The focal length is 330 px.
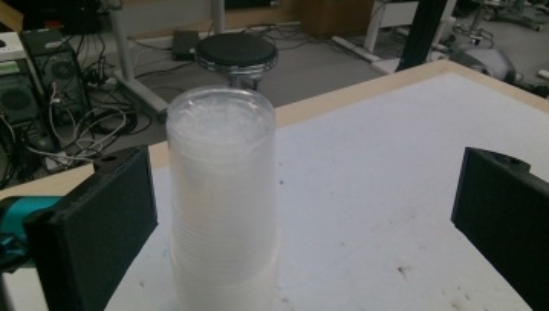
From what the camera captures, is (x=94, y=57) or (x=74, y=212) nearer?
(x=74, y=212)

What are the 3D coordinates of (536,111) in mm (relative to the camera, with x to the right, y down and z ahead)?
(469, -80, 591)

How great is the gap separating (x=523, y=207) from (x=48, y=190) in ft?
1.423

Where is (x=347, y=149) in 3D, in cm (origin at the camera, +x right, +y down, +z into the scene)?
(9.9, -0.8, 45.0)

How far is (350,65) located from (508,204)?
2.379 meters

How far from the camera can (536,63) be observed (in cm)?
256.2

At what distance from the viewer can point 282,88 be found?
1949 millimetres

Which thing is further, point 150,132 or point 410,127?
point 150,132

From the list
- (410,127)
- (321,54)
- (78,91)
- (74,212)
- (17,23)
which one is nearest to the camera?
(74,212)

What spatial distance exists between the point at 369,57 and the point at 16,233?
98.60 inches

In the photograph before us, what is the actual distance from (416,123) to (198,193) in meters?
0.457

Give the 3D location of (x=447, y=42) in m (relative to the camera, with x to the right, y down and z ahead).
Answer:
(1.436, -0.941, 2.744)

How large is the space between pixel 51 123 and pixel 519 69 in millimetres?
2931

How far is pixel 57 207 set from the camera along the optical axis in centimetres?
6.3

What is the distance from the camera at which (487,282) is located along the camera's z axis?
0.306 metres

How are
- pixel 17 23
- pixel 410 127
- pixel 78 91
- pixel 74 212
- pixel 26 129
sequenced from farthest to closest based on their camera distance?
1. pixel 17 23
2. pixel 78 91
3. pixel 26 129
4. pixel 410 127
5. pixel 74 212

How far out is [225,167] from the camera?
14.1 cm

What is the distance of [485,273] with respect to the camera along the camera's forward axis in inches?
12.35

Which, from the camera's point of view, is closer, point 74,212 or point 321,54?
point 74,212

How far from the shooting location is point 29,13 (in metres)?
2.088

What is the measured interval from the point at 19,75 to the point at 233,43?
746mm

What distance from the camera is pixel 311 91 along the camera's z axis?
194.8 cm

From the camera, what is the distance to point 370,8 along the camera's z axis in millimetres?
2666
